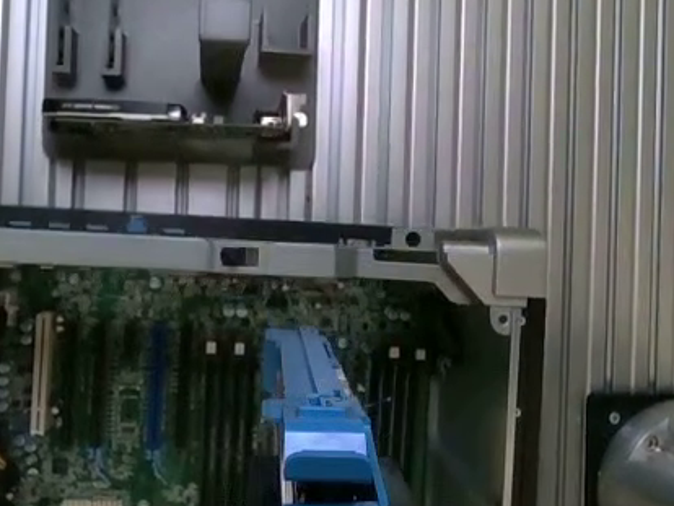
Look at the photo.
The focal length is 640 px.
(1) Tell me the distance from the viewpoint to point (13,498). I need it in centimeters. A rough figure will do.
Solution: 45
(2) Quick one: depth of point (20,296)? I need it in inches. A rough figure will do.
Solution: 17
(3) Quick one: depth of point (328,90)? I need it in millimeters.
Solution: 502
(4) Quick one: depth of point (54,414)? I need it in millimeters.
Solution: 450
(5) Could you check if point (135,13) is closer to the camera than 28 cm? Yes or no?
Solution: no
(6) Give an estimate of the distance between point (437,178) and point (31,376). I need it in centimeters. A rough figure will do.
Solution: 34
